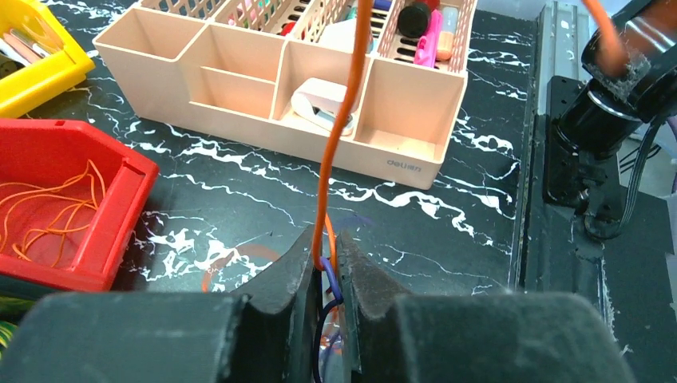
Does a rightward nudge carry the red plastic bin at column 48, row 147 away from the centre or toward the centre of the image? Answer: toward the centre
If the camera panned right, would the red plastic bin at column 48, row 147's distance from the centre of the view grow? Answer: yes
